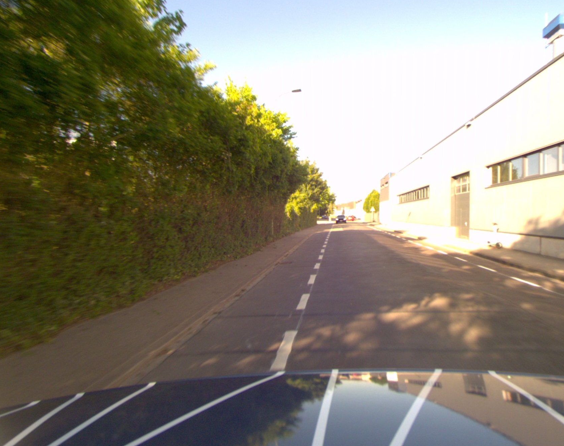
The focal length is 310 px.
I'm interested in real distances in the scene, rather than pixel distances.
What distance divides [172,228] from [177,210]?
53 cm

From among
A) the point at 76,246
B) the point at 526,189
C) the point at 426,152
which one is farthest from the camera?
the point at 426,152

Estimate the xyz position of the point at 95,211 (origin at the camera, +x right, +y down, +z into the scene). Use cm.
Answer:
(-274, -18, 521)

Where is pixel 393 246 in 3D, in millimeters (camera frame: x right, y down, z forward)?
(5111, 1073, 13184)

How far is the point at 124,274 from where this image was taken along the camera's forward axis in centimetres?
590

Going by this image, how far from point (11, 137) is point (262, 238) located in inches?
468

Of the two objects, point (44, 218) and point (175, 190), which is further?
point (175, 190)

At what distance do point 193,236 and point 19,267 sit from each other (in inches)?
156

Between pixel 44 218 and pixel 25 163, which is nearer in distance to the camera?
pixel 25 163

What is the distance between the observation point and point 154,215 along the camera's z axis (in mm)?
6644

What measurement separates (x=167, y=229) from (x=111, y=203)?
5.91 ft

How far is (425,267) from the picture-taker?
26.9 feet

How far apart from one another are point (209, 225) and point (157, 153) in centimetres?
334

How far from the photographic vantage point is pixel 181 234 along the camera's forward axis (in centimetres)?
758

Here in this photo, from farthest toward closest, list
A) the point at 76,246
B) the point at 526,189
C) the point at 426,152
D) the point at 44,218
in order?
1. the point at 426,152
2. the point at 526,189
3. the point at 76,246
4. the point at 44,218

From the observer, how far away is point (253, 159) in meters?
8.25

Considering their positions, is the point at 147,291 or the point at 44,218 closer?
the point at 44,218

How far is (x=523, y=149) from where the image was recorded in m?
11.3

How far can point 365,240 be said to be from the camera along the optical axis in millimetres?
16249

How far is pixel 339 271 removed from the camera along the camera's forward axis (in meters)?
8.76

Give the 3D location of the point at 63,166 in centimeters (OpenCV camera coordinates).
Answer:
(-277, -74, 455)

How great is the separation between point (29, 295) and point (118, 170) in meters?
2.10

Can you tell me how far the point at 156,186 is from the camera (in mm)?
6496
